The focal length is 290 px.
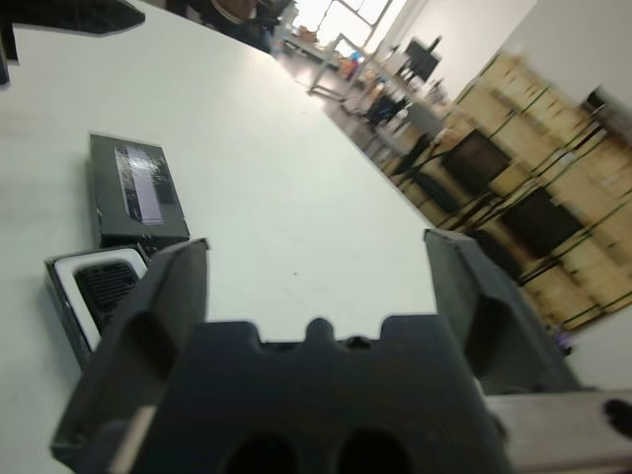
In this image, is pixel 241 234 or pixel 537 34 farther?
pixel 537 34

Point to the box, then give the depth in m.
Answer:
(62,272), 0.156 m

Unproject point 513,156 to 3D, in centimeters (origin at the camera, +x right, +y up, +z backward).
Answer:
(172.1, 89.4, -269.7)

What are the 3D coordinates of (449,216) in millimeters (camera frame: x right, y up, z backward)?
(1017, 302, -2417)

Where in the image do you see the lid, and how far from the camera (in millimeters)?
(139, 191), 218 millimeters

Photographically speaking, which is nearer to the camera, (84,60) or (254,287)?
(254,287)

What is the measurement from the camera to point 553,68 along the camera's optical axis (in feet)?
8.13

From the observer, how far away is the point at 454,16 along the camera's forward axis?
3626mm

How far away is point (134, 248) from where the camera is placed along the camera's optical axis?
0.619ft

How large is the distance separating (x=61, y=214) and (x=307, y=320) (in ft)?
0.65

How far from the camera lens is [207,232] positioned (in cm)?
26.4

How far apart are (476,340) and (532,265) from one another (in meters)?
2.84

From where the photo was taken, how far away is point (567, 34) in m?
2.39

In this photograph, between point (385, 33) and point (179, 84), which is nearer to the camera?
point (179, 84)

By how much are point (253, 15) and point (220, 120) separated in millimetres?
2417

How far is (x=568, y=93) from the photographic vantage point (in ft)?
7.91

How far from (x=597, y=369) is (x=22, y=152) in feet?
9.66

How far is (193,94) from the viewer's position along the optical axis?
426mm

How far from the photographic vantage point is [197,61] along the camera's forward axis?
1.704ft
